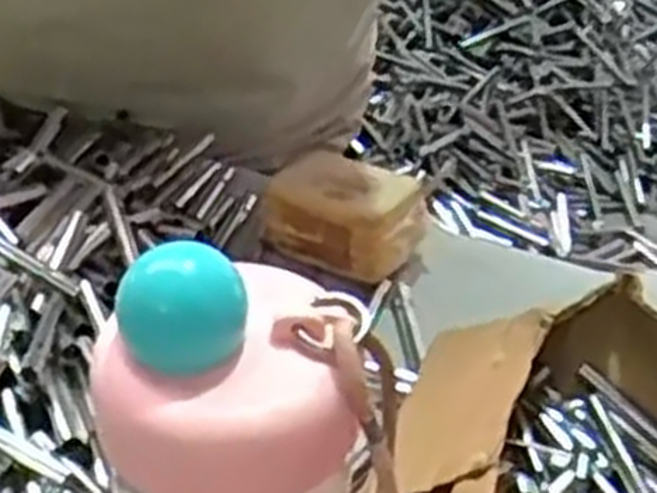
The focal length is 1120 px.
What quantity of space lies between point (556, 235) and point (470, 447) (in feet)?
1.822

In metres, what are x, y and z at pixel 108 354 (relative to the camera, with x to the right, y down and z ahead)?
(-0.072, 0.035, 0.370)

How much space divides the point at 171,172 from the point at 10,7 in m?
0.134

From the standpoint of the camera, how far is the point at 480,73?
1.059 metres

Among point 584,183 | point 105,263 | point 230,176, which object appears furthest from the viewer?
point 584,183

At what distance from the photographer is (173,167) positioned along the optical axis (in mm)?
679

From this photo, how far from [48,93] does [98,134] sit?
0.136 ft

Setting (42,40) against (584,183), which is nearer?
(42,40)

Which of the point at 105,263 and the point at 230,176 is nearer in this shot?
the point at 105,263

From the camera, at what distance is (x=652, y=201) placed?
110.9cm

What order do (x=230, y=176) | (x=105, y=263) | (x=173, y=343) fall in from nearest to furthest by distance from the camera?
(x=173, y=343)
(x=105, y=263)
(x=230, y=176)

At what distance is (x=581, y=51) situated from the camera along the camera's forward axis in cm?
116.9

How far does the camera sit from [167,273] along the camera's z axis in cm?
37.0

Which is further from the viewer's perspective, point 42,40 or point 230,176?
point 230,176

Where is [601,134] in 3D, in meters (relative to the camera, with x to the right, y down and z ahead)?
(0.278, -0.114, 1.136)

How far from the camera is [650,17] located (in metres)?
1.355

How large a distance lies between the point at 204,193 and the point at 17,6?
0.147 meters

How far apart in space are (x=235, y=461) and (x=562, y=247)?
0.654 metres

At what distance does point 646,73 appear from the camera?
1.234 m

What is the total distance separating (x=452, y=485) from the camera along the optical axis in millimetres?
428

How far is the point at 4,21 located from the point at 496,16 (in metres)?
0.612

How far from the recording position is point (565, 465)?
1.643 ft

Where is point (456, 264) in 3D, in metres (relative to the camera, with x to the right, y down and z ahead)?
(0.072, 0.010, 0.630)
